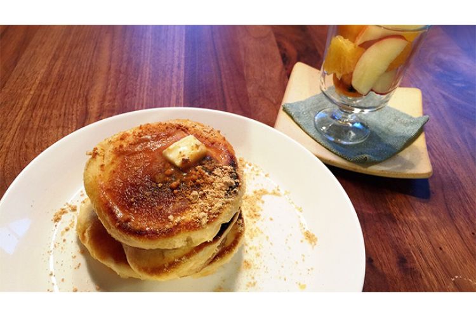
1. For my lab report, what is the width of the glass tumbler?
Roughly 65 millimeters
2. Tell me the distance between the camera and the pancake @ column 155, row 257.
Roughly 301 millimeters
